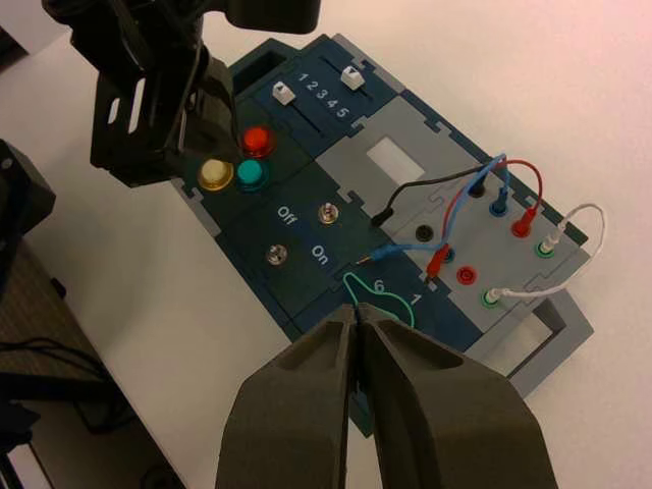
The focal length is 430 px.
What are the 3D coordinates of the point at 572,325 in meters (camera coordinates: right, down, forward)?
(0.169, 0.056, 0.295)

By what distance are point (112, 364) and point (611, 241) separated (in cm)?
49.1

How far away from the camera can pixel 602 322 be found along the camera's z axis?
0.372m

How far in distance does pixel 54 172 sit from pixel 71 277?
147mm

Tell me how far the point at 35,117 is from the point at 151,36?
45.6 centimetres

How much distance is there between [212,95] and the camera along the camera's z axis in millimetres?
283

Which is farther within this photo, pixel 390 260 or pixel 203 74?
pixel 390 260

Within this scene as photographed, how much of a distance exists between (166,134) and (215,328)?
0.246 meters

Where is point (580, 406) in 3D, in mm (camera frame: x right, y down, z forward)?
(209, 134, 352)

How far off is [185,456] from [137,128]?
29.7 cm

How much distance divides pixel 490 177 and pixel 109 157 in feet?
0.895

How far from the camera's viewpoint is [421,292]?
0.320 meters

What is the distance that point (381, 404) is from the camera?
4.19 inches

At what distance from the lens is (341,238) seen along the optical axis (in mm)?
346

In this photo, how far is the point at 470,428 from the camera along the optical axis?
2.74 inches

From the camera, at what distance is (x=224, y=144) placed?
11.95 inches

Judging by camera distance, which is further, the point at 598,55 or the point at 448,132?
the point at 598,55

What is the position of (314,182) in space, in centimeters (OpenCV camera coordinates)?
(-1.0, -5.2, 36.7)

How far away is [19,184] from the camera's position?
38.3cm

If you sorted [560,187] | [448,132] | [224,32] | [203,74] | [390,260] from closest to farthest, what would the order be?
[203,74], [390,260], [448,132], [560,187], [224,32]

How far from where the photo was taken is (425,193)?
35.0cm

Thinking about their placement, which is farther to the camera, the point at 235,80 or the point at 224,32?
the point at 224,32

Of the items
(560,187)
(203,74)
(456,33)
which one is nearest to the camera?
(203,74)
